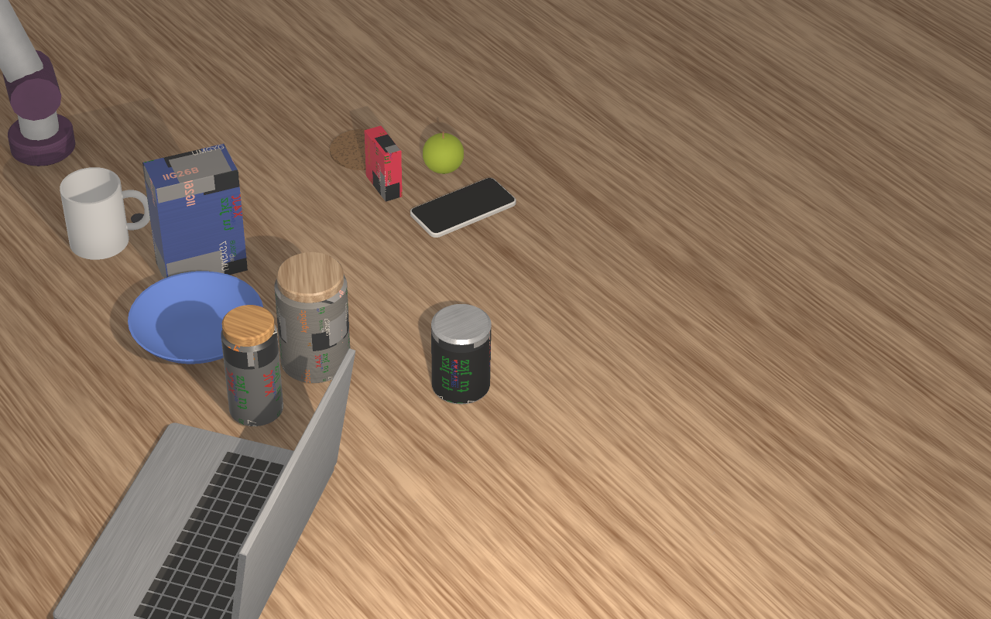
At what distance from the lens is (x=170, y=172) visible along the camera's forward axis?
2388 millimetres

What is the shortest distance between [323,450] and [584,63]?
1.007m

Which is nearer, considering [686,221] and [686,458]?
[686,458]

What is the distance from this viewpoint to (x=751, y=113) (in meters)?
2.801

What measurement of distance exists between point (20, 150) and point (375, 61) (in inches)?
22.32

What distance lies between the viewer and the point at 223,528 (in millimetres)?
2149

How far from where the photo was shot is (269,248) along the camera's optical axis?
2.546 metres

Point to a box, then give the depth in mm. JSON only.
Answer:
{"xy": [196, 212], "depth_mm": 2412}

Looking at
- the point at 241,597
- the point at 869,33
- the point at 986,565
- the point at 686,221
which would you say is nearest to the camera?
the point at 241,597

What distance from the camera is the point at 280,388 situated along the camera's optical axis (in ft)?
7.477

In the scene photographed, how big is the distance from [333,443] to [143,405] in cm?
29.4

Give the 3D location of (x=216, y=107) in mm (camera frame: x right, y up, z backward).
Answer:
(-420, 305, -2790)

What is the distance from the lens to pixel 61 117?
2706mm

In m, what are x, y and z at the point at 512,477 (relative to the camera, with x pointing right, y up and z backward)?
(0.021, -0.202, -2.235)

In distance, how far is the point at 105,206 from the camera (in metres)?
2.471

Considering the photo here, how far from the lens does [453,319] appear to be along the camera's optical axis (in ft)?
7.480

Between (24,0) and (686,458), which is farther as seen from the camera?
(24,0)

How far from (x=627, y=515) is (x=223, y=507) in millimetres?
476

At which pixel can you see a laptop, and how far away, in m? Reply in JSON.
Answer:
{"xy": [209, 522], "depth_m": 2.157}
